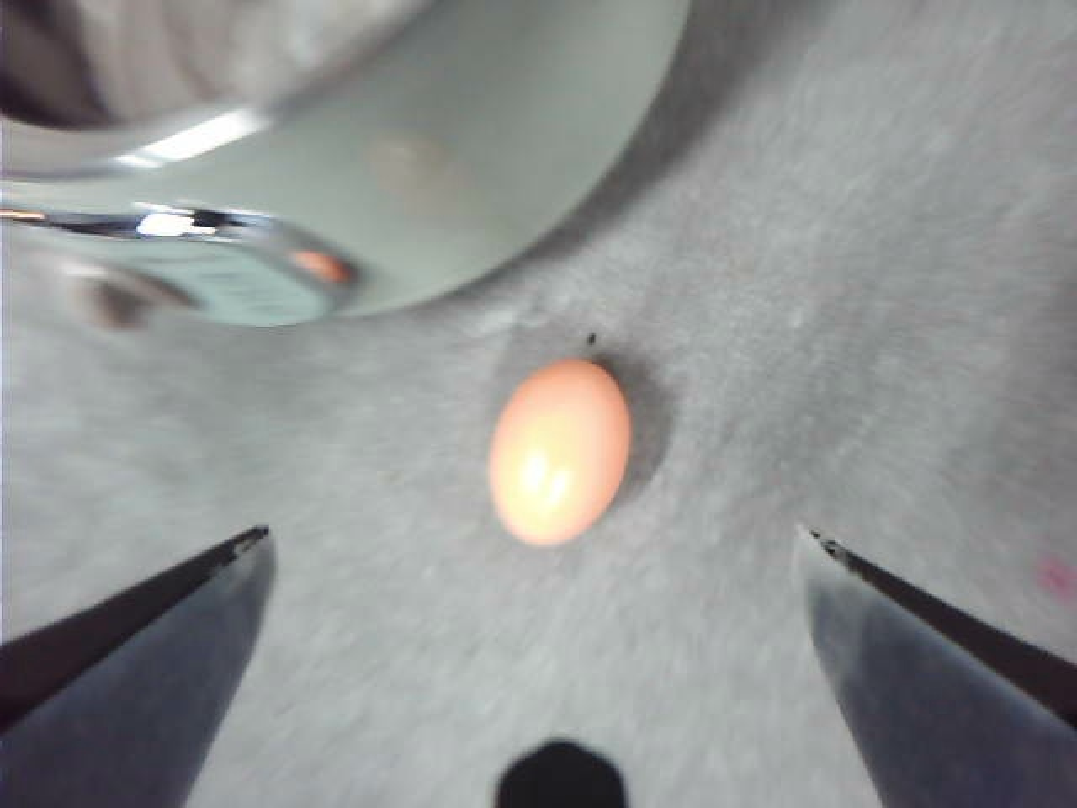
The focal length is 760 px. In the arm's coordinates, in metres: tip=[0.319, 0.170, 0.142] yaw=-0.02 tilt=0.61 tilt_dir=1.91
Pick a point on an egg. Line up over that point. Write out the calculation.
Egg: at (562, 436)
Spot straight below the gripper: (635, 552)
Gap right in the picture ≈ -0.017 m
Gap up in the picture ≈ 0.034 m
Picture right, in the arm's axes = (cos(yaw), sin(yaw)) = (cos(-0.02), sin(-0.02)) = (1.000, -0.020)
Picture up, in the arm's axes = (-sin(yaw), cos(yaw)) = (0.020, 1.000)
Move = gap right * picture right + gap up * picture up = -0.017 * (1.000, -0.020) + 0.034 * (0.020, 1.000) = (-0.016, 0.034) m
Target = tip + move = (0.319, 0.170) + (-0.016, 0.034) = (0.303, 0.204) m
Distance to move = sqrt((-0.016)^2 + 0.034^2) = 0.038 m
Lined up before moving (within 0.02 m)? 0.038 >= 0.02, so no
